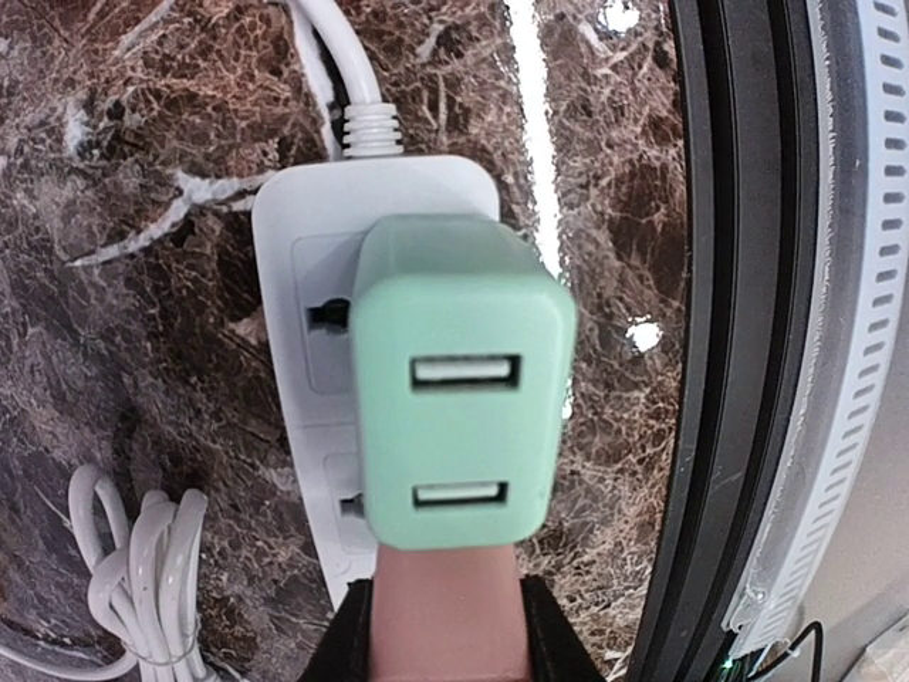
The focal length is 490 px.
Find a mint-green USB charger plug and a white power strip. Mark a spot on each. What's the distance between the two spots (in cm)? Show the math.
Mint-green USB charger plug: at (462, 326), depth ≈ 5.2 cm
White power strip: at (314, 213), depth ≈ 8.8 cm
Difference in the image plane ≈ 3.5 cm
Depth difference = 8.8 - 5.2 = 3.6 cm
Distance = √(difference in the image plane² + depth difference²) = √(3.5² + 3.6²) = 5.0 cm
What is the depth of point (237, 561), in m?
0.158
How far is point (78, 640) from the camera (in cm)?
17.4
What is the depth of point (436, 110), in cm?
11.1
